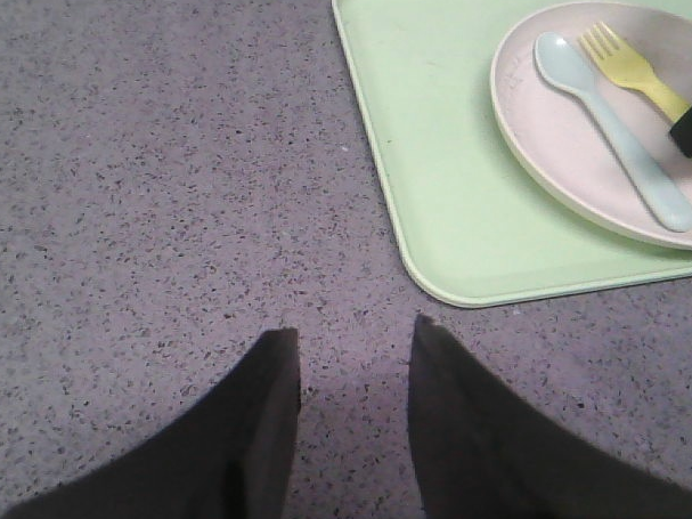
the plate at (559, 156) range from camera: 335 millimeters
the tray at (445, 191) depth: 319 millimeters
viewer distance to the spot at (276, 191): 311 millimeters
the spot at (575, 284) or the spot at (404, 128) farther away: the spot at (404, 128)
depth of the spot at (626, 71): 376 millimeters
